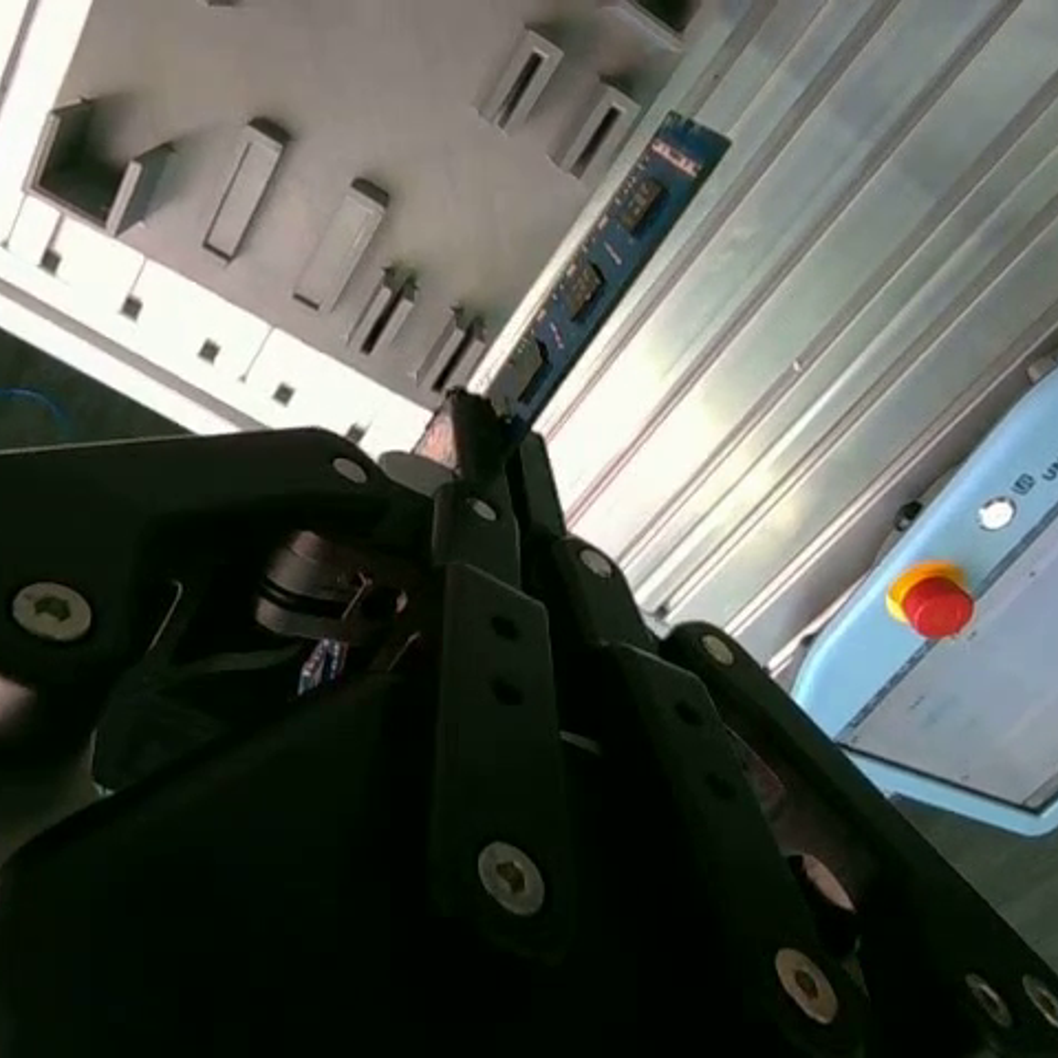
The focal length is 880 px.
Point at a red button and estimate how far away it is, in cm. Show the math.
Position in the image: (937, 607)
Edge pixels: (914, 584), (959, 629)
Span in pixels = √((959 - 914)² + (629 - 584)²) = 64 px
True span ≈ 2.9 cm
Depth = focal length · true span / span in pixels = 880 · 2.9 / 64 = 39.9 cm
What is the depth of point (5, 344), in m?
1.24
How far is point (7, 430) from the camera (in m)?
1.31
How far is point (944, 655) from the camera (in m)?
0.45
